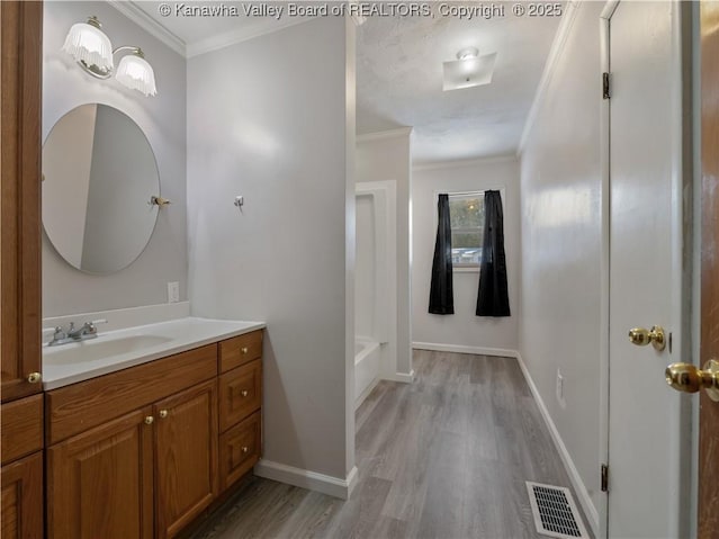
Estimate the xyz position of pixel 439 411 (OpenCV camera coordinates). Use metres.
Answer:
(0.64, 1.14, 2.50)

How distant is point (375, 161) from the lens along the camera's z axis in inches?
128

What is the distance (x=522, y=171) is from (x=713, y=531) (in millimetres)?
3545

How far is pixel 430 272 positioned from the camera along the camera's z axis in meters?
4.36

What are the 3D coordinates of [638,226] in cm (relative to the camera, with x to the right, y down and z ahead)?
(86, -13, 96)

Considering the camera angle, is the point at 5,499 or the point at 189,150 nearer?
the point at 5,499

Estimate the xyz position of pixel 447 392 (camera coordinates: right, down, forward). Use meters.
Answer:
(0.82, 1.14, 2.90)

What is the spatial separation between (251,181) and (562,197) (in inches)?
72.2

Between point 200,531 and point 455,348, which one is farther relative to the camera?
point 455,348

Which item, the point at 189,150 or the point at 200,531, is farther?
the point at 189,150

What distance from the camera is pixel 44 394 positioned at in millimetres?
859

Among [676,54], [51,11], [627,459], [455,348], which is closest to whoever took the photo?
[676,54]

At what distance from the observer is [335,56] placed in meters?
1.58

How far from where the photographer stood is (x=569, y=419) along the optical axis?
1.73 metres

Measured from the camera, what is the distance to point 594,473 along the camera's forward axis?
134 centimetres

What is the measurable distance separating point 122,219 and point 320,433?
4.98 ft

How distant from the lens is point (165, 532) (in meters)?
1.18

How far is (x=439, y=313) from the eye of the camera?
4235 mm

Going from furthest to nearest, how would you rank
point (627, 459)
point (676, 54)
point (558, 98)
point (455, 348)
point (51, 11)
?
point (455, 348) > point (558, 98) > point (51, 11) > point (627, 459) > point (676, 54)

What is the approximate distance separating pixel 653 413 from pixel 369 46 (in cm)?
217

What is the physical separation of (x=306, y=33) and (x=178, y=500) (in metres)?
2.24

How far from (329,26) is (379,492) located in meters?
2.40

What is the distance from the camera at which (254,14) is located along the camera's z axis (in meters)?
1.67
